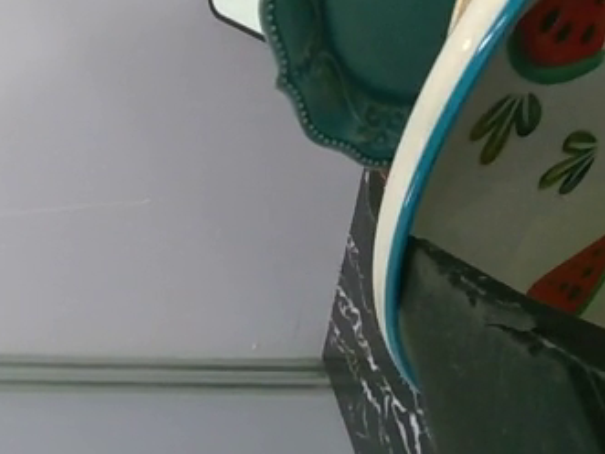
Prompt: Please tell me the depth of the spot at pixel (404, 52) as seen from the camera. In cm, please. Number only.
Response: 36.9

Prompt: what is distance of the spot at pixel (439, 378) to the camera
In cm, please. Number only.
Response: 12.7

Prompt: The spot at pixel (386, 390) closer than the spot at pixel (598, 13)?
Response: No

